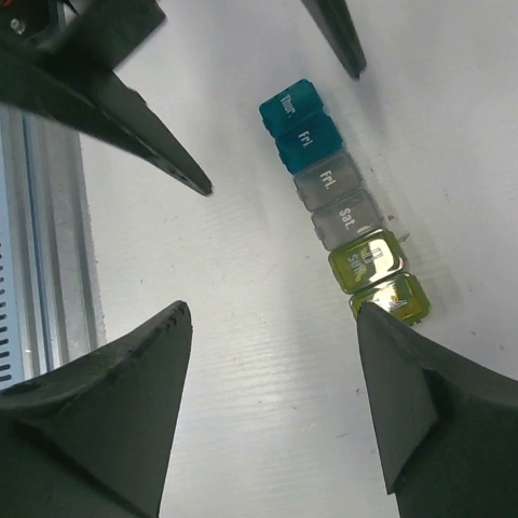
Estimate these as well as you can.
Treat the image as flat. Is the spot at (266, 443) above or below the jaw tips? Below
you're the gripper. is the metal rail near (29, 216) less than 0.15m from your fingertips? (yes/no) No
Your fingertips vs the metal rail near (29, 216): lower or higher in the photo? Lower
